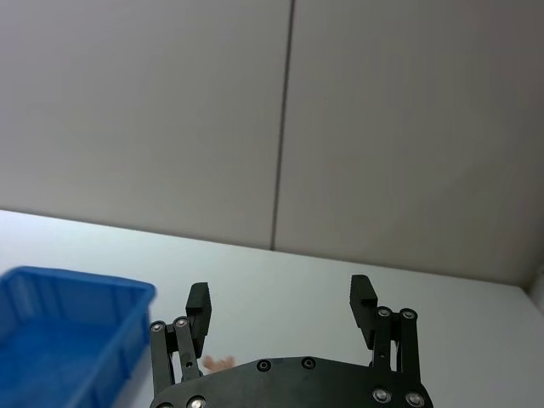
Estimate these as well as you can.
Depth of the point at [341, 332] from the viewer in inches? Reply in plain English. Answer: Maybe 17.3 inches.
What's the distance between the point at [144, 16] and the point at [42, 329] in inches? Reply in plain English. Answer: They're about 17.6 inches apart.
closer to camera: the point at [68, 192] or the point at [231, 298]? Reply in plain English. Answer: The point at [231, 298] sits closer.
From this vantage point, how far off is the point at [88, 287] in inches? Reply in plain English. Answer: Roughly 15.4 inches from the viewpoint.
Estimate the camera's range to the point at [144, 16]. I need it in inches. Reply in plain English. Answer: 19.4 inches or so.
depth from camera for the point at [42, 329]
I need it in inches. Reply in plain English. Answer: It's about 15.7 inches away.
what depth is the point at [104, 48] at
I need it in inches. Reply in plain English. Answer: Roughly 20.5 inches from the viewpoint.
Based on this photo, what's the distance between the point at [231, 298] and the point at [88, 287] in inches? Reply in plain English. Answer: Around 7.4 inches, point to point.
